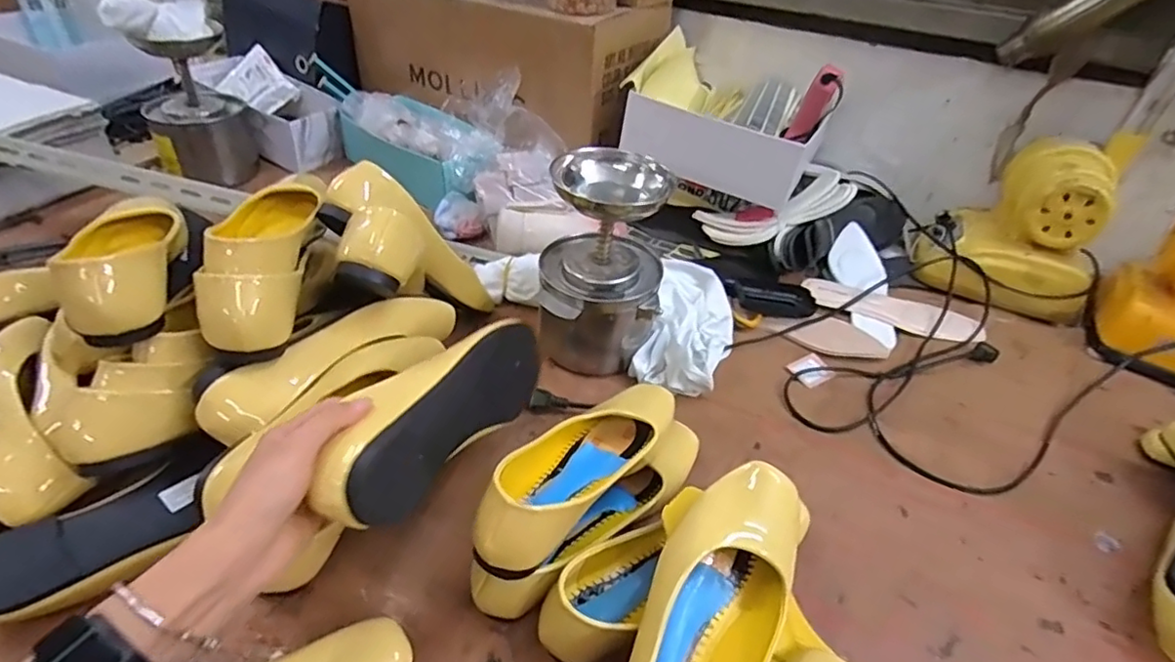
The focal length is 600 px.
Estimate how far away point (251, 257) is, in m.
0.51
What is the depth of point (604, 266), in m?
0.60
